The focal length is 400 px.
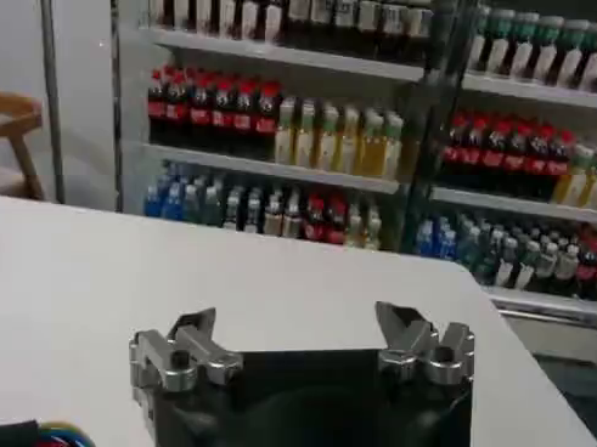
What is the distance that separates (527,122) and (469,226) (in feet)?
1.353

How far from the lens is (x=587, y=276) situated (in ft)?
4.724

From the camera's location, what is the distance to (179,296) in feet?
1.542

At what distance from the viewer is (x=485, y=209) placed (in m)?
1.551

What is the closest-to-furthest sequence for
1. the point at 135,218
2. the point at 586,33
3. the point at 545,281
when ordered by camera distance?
the point at 135,218, the point at 586,33, the point at 545,281

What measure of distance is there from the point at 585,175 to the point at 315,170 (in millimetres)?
882

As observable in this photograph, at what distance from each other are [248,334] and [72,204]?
2.012 metres

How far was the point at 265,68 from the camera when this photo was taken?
155.5 centimetres

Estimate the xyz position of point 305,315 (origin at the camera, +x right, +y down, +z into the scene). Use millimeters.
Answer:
(8, 108, 472)

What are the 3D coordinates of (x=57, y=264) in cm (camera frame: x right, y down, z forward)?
(-30.3, 5.1, 49.6)

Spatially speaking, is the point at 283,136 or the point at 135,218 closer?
the point at 135,218

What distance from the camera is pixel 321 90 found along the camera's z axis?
1.586 metres

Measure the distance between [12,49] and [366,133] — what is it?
5.510ft

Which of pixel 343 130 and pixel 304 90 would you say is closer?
pixel 343 130

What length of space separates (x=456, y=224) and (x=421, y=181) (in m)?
0.339

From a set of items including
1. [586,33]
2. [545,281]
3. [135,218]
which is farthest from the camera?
[545,281]

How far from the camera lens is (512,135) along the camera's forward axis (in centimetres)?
131.6

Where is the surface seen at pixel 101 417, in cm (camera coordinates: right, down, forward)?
(-15.5, 15.2, 30.8)

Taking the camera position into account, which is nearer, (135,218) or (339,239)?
(135,218)

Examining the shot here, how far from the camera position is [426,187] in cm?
126.7

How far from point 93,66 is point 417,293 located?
1848mm

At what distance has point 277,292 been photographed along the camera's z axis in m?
0.511

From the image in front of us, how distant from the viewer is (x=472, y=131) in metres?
1.315
